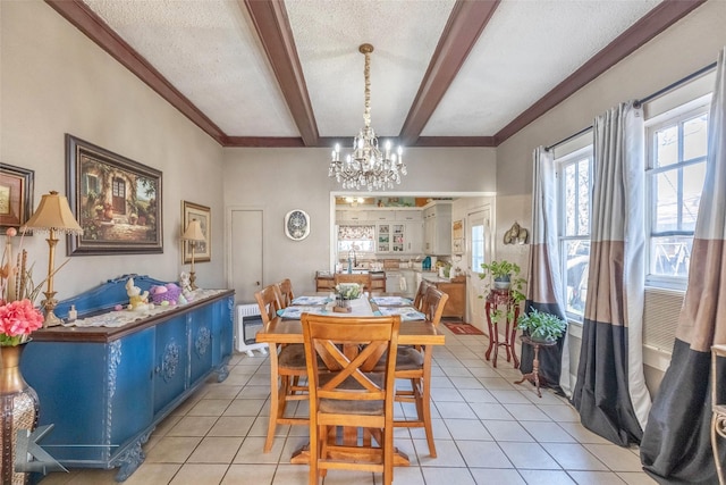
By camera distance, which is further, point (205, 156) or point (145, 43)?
point (205, 156)

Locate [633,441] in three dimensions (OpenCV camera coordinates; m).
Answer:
(1.80, 1.32, 2.16)

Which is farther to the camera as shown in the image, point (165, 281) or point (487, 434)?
point (165, 281)

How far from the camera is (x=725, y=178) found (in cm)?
162

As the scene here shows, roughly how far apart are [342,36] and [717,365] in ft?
9.17

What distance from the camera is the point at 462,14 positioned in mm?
1968

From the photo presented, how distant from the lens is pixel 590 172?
9.34 feet

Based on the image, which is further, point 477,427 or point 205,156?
point 205,156

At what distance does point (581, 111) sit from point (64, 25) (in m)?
3.78

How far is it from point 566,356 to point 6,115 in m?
4.18

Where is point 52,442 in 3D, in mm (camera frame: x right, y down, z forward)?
(-1598, 1028, 1674)

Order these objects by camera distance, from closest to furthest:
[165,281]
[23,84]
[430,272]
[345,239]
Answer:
[23,84]
[165,281]
[430,272]
[345,239]

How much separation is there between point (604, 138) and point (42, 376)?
150 inches

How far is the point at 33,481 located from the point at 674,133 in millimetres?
4273

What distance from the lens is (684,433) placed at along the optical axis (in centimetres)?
173

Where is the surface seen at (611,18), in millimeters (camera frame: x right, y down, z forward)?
(1597, -1433, 2084)

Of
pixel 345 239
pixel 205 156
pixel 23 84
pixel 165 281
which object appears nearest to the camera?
pixel 23 84

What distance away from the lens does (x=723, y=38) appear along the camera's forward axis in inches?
68.1

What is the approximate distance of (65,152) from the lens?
1983mm

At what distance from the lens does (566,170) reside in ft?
10.4

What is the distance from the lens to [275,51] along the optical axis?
7.47 ft

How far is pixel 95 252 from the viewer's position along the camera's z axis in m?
2.22

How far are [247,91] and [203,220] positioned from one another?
5.30 ft
